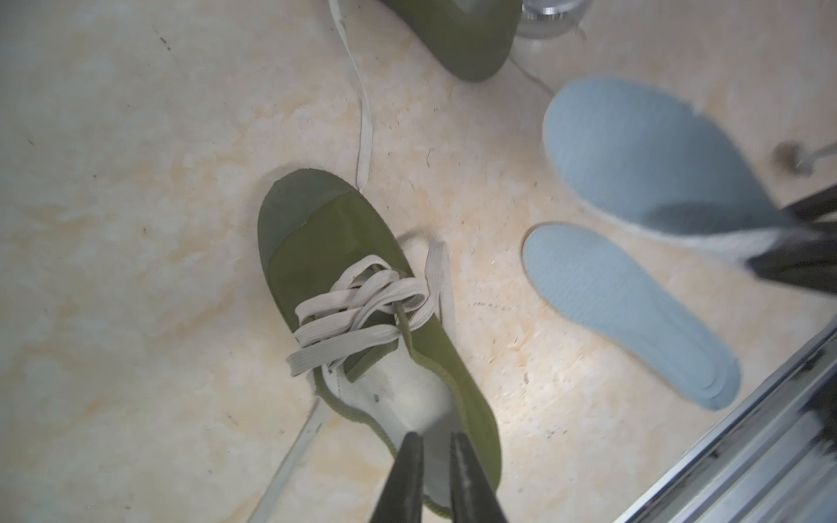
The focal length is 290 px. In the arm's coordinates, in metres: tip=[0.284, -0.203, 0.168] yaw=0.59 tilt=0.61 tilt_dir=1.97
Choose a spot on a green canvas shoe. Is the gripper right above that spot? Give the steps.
Green canvas shoe: at (362, 313)
Where the gripper would land: (403, 365)
Offset right in the image ≈ -0.028 m
Offset up in the image ≈ 0.041 m
Image right, in the arm's axes = (cos(yaw), sin(yaw)) = (cos(0.59), sin(0.59)) = (0.831, 0.556)
Image up, in the arm's axes = (-sin(yaw), cos(yaw)) = (-0.556, 0.831)
Move = offset right × image right + offset up × image up = -0.028 × (0.831, 0.556) + 0.041 × (-0.556, 0.831) = (-0.046, 0.019) m
Target = tip + move = (0.284, -0.203) + (-0.046, 0.019) = (0.238, -0.184) m
Length of the move = √((-0.046)² + 0.019²) = 0.050 m
Lined up (within 0.02 m)? 0.050 ≥ 0.02, so no
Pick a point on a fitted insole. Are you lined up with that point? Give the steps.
Fitted insole: at (585, 276)
Where the gripper would land: (403, 365)
Offset right in the image ≈ 0.168 m
Offset up in the image ≈ 0.073 m
Image right, in the arm's axes = (cos(yaw), sin(yaw)) = (cos(0.59), sin(0.59)) = (0.831, 0.556)
Image up, in the arm's axes = (-sin(yaw), cos(yaw)) = (-0.556, 0.831)
Move = offset right × image right + offset up × image up = 0.168 × (0.831, 0.556) + 0.073 × (-0.556, 0.831) = (0.099, 0.154) m
Target = tip + move = (0.284, -0.203) + (0.099, 0.154) = (0.383, -0.049) m
Length of the move = √(0.099² + 0.154²) = 0.183 m
Lined up (within 0.02 m)? 0.183 ≥ 0.02, so no
